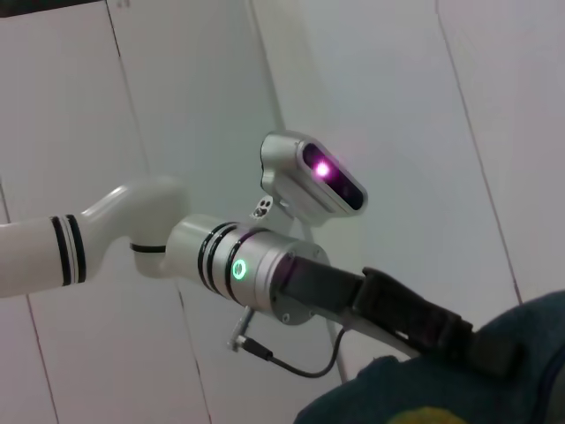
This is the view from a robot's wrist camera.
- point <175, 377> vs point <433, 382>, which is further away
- Farther: point <175, 377>
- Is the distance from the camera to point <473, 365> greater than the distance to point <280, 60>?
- no
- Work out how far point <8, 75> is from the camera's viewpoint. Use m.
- Estimated at 1.30 m.
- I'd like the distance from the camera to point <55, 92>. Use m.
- Estimated at 1.32 m.
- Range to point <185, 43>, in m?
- I'd say 1.37 m.
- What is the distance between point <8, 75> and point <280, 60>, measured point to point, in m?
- roughly 0.67 m
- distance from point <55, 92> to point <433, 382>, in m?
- approx 1.29 m
